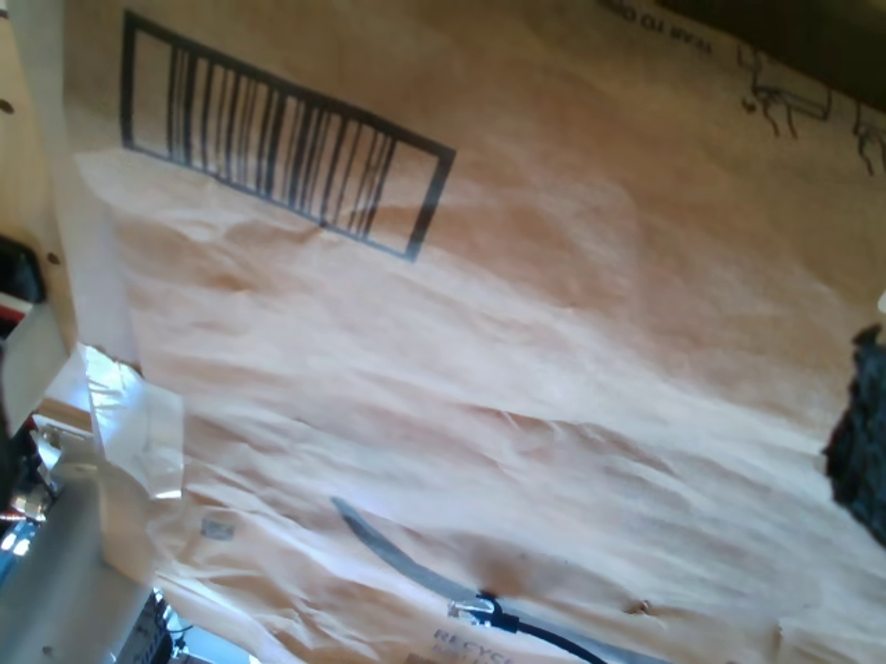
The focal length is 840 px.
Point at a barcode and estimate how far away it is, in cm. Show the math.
Location: (283, 137)
Edge pixels: (120, 76), (435, 209)
Size in pixels = √((435 - 120)² + (209 - 76)²) = 342 px
Real size ≈ 7.1 cm
Distance from the camera = focal length × real size / size in pixels = 840 × 7.1 / 342 = 17.4 cm
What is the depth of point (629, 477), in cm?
30.2
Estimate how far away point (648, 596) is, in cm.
38.3
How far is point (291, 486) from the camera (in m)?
0.401
